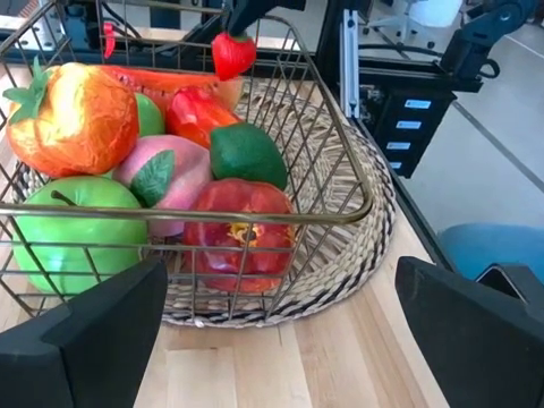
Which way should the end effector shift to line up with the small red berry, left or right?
left
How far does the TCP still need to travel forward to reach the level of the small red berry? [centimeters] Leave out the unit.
24.8
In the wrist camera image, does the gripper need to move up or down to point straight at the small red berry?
up
